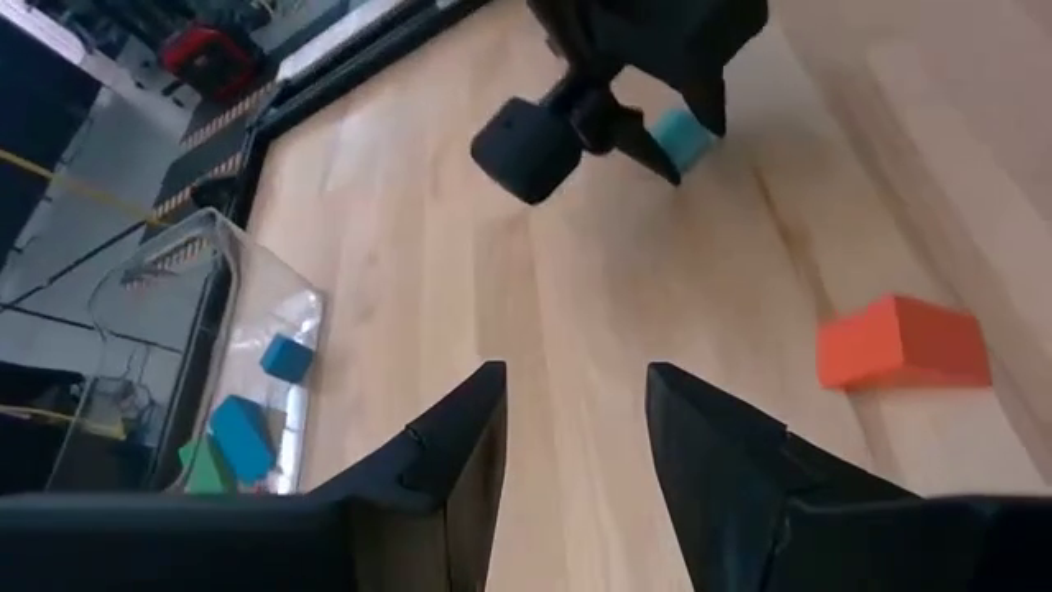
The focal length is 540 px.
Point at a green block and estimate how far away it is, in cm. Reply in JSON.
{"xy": [209, 479], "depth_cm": 39.4}
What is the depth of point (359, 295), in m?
0.430
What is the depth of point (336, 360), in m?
0.409
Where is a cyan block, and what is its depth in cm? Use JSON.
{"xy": [286, 359], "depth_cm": 40.9}
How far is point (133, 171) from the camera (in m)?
3.502
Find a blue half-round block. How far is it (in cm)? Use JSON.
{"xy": [681, 134], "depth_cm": 30.9}
